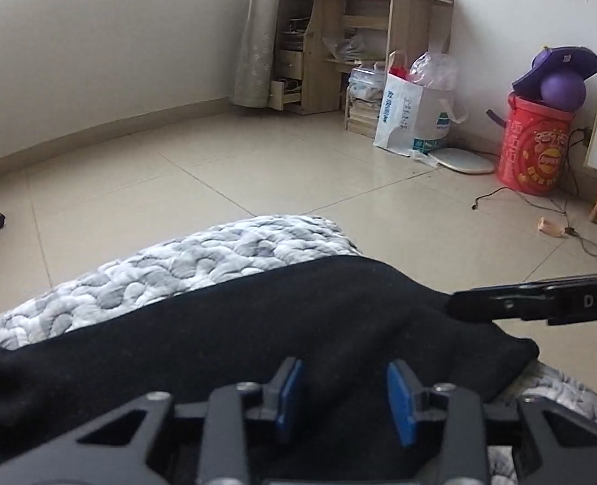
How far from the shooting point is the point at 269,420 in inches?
3.80

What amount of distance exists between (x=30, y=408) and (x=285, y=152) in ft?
5.317

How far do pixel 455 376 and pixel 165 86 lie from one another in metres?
2.226

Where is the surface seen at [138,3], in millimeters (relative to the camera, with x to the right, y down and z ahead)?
(-845, -1230, 1731)

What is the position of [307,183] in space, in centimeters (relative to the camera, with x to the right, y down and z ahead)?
(3.0, -20.3, 141.3)

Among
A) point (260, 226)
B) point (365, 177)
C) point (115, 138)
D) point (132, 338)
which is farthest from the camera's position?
point (115, 138)

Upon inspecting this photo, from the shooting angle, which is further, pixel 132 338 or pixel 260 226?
pixel 260 226

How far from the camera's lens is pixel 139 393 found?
15.2 centimetres

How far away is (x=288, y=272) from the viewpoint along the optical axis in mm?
237

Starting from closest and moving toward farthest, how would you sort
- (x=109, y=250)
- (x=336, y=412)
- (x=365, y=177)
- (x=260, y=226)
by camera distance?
(x=336, y=412)
(x=260, y=226)
(x=109, y=250)
(x=365, y=177)

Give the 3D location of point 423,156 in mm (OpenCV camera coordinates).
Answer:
(509, -361, 1623)

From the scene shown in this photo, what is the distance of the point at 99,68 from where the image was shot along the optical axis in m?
1.769

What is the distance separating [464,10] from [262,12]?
102.7 cm

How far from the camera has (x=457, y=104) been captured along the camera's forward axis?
5.149 feet

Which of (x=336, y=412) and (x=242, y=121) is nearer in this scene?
(x=336, y=412)

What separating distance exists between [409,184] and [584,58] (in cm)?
81.6

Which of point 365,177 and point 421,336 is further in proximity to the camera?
point 365,177

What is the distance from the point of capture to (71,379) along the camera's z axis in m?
0.155

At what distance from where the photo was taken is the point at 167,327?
18.9 cm

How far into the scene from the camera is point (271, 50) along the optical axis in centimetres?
206.8

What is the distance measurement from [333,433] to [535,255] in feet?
3.670

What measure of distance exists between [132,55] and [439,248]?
1774mm

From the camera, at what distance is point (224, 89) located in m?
2.251
